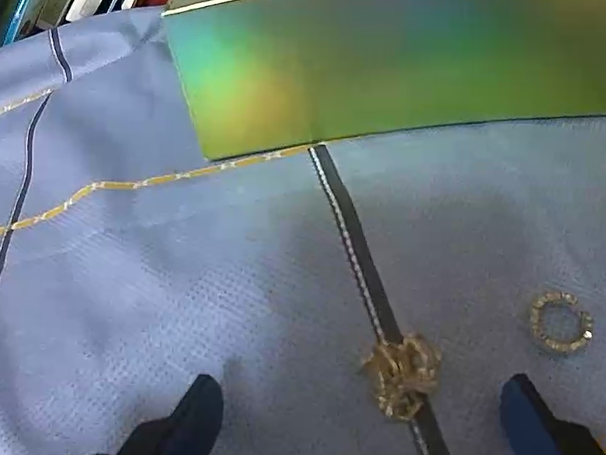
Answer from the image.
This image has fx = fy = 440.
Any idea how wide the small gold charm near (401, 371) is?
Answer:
2.0 cm
